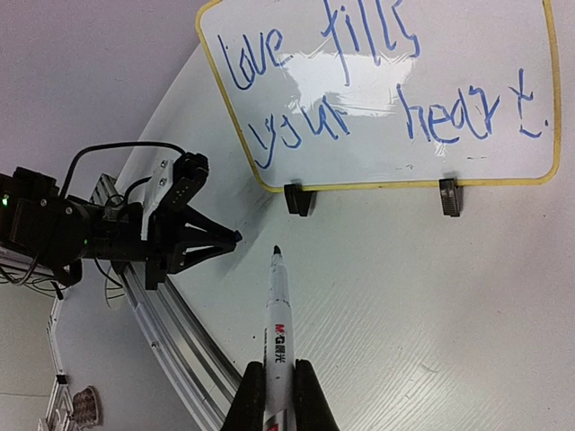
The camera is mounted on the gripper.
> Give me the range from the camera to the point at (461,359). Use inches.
Around 8 in
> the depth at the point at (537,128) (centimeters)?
Around 17 cm
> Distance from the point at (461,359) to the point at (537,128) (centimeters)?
Around 19 cm
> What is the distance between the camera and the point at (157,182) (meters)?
Around 0.27 m
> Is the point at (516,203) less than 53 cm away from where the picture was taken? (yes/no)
Yes
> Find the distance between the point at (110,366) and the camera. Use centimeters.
Around 48 cm
